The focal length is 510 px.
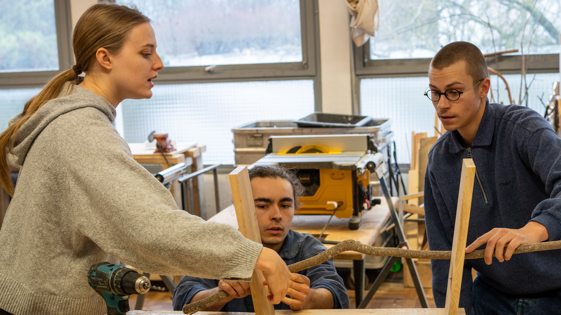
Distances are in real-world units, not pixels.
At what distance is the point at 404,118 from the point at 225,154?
1.50 m

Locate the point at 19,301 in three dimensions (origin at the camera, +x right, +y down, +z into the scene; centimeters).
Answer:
(-51, 28, 101)

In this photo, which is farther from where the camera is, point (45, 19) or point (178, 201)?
point (45, 19)

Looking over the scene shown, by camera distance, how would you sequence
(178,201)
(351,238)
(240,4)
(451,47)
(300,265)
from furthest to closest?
1. (240,4)
2. (178,201)
3. (351,238)
4. (451,47)
5. (300,265)

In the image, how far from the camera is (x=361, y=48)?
153 inches

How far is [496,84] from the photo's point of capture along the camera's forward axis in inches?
144

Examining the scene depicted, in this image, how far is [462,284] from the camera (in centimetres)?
148

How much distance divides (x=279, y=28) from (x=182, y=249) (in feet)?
11.1

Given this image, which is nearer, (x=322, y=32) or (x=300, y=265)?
(x=300, y=265)

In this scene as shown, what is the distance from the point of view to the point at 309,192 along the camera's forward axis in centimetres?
240

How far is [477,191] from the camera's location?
1421mm

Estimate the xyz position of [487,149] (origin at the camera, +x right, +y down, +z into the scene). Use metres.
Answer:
(0.57, -0.02, 1.42)

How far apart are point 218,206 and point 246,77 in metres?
1.16

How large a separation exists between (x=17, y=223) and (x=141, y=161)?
2430 millimetres

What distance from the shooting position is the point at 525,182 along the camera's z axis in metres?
1.36

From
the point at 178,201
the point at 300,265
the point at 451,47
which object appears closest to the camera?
the point at 300,265

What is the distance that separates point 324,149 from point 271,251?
167 centimetres

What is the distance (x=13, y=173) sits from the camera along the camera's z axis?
120 inches

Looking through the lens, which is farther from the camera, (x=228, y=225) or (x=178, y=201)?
(x=178, y=201)

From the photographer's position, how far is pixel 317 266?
5.06ft

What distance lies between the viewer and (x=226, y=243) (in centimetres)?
89

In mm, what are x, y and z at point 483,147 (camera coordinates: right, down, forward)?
(565, -28, 1423)

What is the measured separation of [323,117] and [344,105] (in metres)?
0.39
